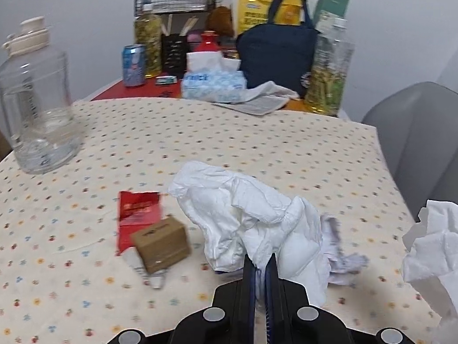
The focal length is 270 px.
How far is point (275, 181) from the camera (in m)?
0.363
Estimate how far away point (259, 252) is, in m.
0.115
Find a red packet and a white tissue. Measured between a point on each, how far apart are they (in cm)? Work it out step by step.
Red packet: pixel (138, 210), depth: about 26.2 cm
White tissue: pixel (241, 216), depth: about 12.1 cm
Difference in the image plane: about 11.6 cm
Depth difference = 26.2 - 12.1 = 14.1 cm
Straight-line distance = sqrt(difference in the image plane^2 + depth difference^2) = sqrt(11.6^2 + 14.1^2) = 18.3 cm
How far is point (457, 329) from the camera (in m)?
0.106
